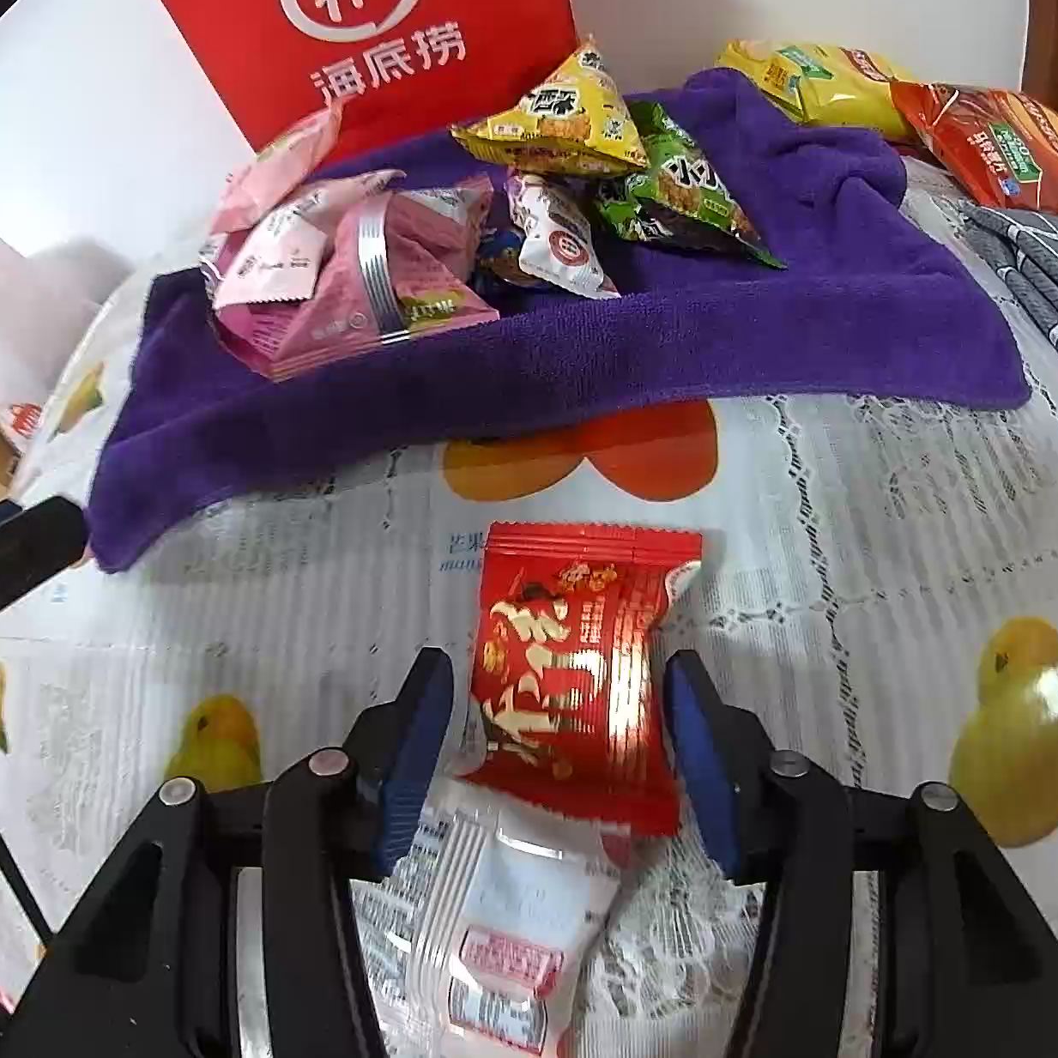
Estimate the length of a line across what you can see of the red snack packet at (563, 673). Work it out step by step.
Physical size: about 3.9 cm
Opposite edges: (472, 666), (651, 681)
Size in pixels = sqrt((651 - 472)^2 + (681 - 666)^2) = 180 px
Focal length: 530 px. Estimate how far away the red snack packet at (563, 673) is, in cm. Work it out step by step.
Depth = focal length * physical size / size in pixels = 530 * 3.9 / 180 = 11.5 cm
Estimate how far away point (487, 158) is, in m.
0.16
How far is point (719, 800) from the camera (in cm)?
7.4
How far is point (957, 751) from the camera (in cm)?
9.8
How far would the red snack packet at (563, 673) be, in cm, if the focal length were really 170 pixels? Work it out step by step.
Depth = focal length * physical size / size in pixels = 170 * 3.9 / 180 = 3.7 cm
